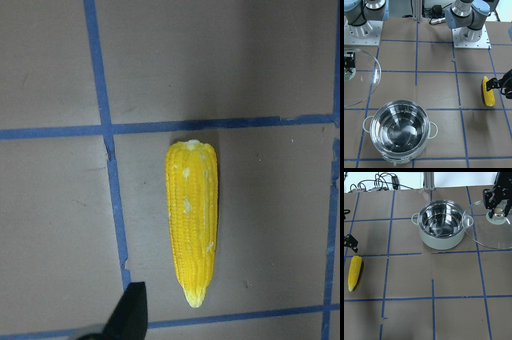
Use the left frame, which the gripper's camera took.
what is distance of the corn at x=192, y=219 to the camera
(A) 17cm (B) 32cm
B

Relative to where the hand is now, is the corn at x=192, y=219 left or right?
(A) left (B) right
A

